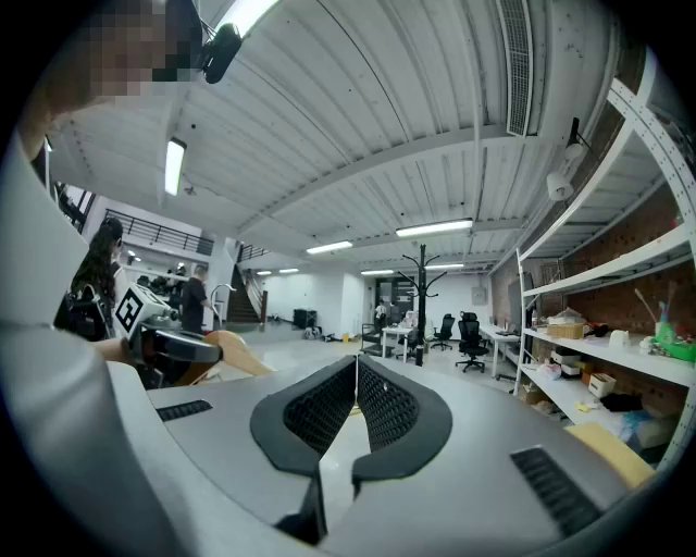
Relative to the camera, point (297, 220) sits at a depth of 124.9 in.
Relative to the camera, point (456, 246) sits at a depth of 154.6 in.
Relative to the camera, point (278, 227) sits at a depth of 138.5 in.
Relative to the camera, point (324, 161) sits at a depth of 68.3 in.
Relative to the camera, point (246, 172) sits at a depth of 72.1 in.
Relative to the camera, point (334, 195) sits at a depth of 94.0 in.
